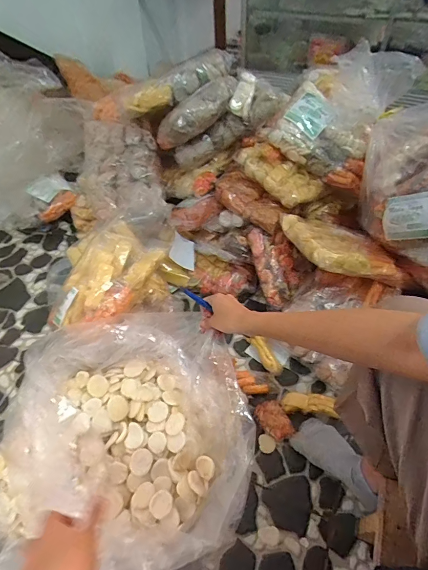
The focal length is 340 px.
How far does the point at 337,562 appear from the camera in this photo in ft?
1.819

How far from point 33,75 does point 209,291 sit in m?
0.957

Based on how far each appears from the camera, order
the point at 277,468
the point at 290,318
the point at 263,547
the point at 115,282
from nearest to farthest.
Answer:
the point at 290,318 < the point at 263,547 < the point at 277,468 < the point at 115,282

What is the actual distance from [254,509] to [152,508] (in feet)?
0.715

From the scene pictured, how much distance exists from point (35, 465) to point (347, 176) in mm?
807

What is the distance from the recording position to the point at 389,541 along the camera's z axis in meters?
0.470

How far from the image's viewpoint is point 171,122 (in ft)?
2.566

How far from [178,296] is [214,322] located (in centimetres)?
39.6

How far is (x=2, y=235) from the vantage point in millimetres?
1058

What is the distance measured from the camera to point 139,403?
571mm

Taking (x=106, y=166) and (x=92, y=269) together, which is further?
(x=106, y=166)

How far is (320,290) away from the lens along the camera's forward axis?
0.747 m

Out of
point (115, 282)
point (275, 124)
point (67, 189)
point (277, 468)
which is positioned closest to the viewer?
point (277, 468)

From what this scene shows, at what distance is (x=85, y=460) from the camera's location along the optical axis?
1.775 ft

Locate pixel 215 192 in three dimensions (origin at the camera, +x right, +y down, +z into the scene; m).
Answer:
(0.004, -0.228, 0.843)

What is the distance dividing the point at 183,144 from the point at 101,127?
0.246 meters

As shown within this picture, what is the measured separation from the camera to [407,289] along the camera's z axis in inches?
29.83

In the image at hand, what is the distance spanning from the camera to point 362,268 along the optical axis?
69.1 centimetres

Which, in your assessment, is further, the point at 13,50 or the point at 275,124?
the point at 13,50

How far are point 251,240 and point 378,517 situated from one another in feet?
1.885

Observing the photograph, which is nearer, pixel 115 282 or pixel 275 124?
pixel 115 282

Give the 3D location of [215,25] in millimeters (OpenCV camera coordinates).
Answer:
(7, -1008, 1328)

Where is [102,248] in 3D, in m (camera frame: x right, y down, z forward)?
(-0.244, -0.079, 0.745)
